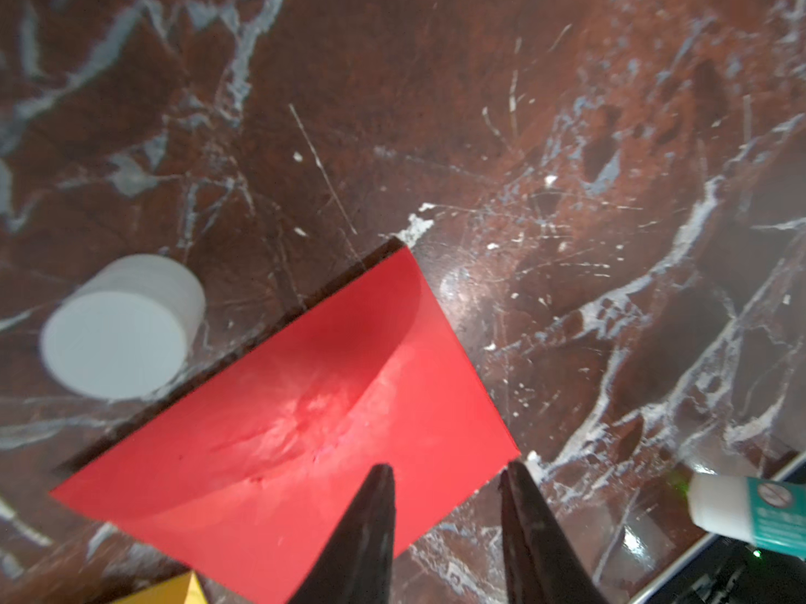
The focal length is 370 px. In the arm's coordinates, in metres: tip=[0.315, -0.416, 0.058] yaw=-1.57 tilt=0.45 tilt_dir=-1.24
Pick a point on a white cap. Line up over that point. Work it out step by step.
White cap: pixel (120, 331)
Going straight down, the gripper lands at: (403, 395)
Gap right in the image ≈ -0.063 m
Gap up in the image ≈ 0.045 m
Image right, in the arm's axes = (cos(yaw), sin(yaw)) = (cos(-1.57), sin(-1.57)) = (0.001, -1.000)
Image up, in the arm's axes = (-sin(yaw), cos(yaw)) = (1.000, 0.001)
Move = gap right × image right + gap up × image up = -0.063 × (0.001, -1.000) + 0.045 × (1.000, 0.001) = (0.045, 0.063) m
Goal = tip + move = (0.315, -0.416) + (0.045, 0.063) = (0.360, -0.353) m
Length of the move = √(0.045² + 0.063²) = 0.077 m
Lined up already (within 0.02 m)? 0.077 ≥ 0.02, so no
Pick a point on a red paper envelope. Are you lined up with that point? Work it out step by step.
Red paper envelope: pixel (229, 484)
Going straight down, the gripper lands at: (403, 395)
Gap right in the image ≈ -0.056 m
Gap up in the image ≈ -0.014 m
Image right, in the arm's axes = (cos(yaw), sin(yaw)) = (cos(-1.57), sin(-1.57)) = (0.001, -1.000)
Image up, in the arm's axes = (-sin(yaw), cos(yaw)) = (1.000, 0.001)
Move = gap right × image right + gap up × image up = -0.056 × (0.001, -1.000) + (-0.014) × (1.000, 0.001) = (-0.014, 0.056) m
Goal = tip + move = (0.315, -0.416) + (-0.014, 0.056) = (0.301, -0.360) m
Length of the move = √((-0.014)² + 0.056²) = 0.058 m
Lined up (within 0.02 m)? 0.058 ≥ 0.02, so no
